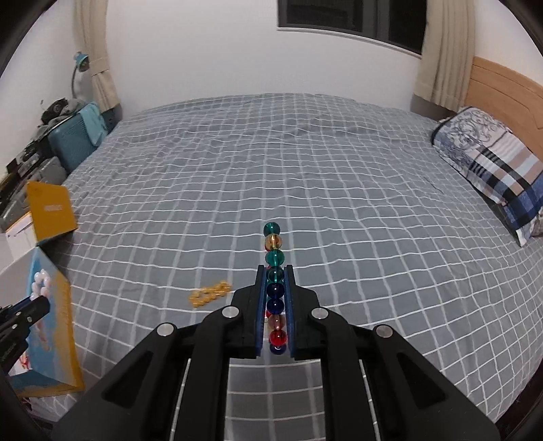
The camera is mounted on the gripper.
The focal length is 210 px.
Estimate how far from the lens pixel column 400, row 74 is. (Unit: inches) About 31.0 inches.
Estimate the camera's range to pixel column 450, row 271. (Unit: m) 0.288 metres, roughly.
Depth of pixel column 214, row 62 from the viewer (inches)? Roughly 31.1 inches from the viewpoint.
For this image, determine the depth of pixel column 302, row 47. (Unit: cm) Close to 75.3 centimetres.
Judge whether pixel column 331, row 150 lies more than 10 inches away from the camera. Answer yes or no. Yes
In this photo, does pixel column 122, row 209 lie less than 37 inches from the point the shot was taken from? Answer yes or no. Yes
